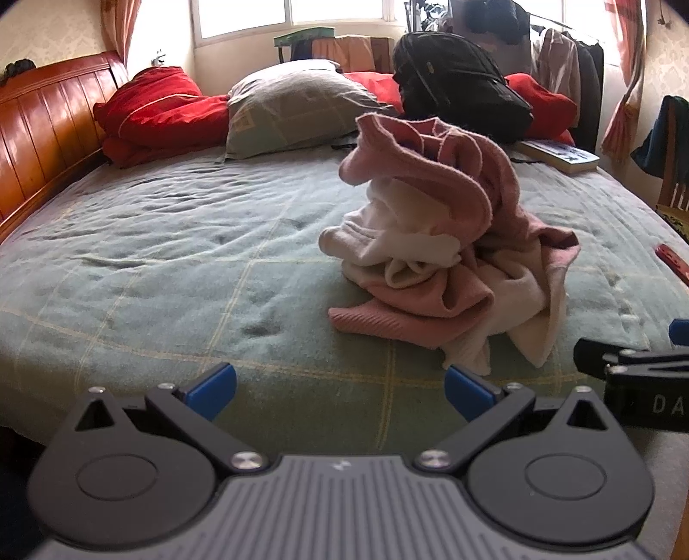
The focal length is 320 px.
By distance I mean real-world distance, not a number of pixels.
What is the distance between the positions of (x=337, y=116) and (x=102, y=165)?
1056 mm

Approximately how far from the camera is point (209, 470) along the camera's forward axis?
0.179 ft

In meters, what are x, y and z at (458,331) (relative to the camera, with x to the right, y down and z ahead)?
(0.084, 0.030, 0.219)

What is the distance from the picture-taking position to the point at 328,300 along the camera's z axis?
307mm

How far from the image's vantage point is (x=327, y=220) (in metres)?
0.431

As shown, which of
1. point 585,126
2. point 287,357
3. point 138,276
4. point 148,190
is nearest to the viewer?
point 287,357

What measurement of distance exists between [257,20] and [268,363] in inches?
109.45

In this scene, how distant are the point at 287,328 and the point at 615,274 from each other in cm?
43.5

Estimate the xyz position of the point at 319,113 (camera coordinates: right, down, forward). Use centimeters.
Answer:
(-5.4, -44.6, 72.1)

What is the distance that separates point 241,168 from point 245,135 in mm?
134

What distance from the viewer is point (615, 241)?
1.271 ft

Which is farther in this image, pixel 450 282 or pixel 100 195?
pixel 100 195

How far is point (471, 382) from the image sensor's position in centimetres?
11.2

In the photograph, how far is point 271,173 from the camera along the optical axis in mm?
615

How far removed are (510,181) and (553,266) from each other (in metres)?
0.088

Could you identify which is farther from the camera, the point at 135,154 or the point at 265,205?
the point at 135,154

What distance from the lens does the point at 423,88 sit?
0.654 metres

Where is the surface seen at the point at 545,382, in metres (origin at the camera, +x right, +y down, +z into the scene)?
(0.179, 0.081, 0.232)

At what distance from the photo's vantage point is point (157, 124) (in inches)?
31.31

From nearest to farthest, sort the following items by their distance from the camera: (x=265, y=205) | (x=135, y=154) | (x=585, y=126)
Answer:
(x=265, y=205) < (x=135, y=154) < (x=585, y=126)

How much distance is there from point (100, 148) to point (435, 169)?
147.0cm

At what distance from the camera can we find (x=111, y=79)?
39.47 inches

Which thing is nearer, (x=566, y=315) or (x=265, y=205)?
(x=566, y=315)
